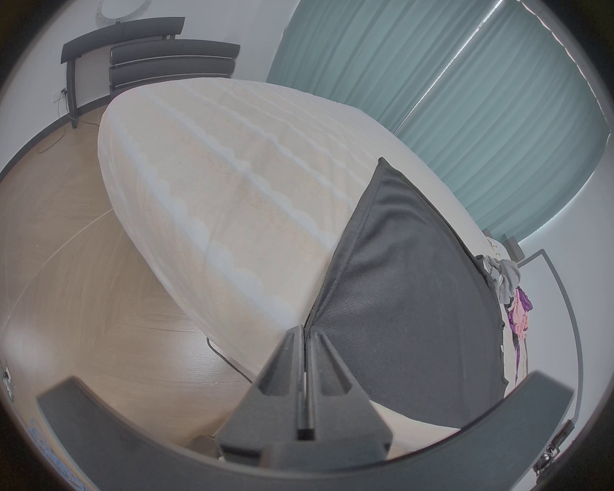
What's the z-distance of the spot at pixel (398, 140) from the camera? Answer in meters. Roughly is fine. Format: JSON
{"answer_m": 0.95}
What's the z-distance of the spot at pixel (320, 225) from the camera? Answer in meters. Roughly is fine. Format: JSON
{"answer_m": 0.16}
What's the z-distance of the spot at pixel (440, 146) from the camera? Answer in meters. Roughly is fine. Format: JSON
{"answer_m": 1.08}
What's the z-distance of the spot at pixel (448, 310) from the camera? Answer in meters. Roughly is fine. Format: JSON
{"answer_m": 0.18}
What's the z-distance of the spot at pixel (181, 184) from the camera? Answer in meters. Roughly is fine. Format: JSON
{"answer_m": 0.12}
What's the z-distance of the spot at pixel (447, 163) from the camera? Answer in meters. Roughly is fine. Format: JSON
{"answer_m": 1.12}
